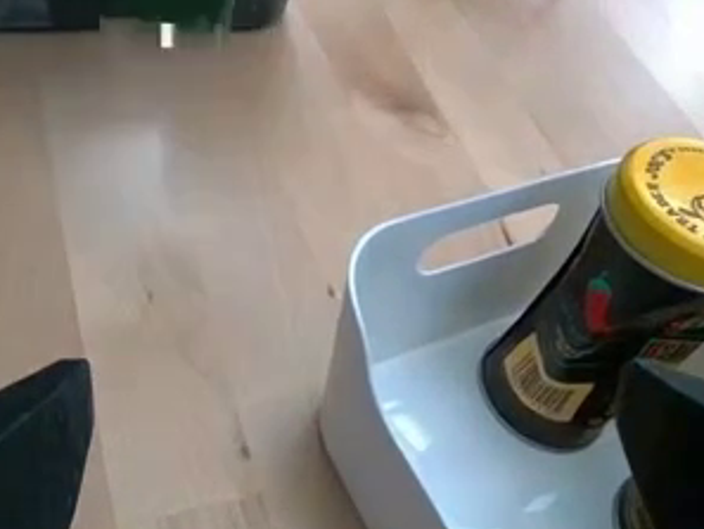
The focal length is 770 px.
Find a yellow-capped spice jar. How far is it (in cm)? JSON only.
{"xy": [693, 238], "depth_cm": 19.0}
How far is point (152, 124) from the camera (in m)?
0.344
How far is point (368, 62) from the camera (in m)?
0.395
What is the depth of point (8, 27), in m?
0.357
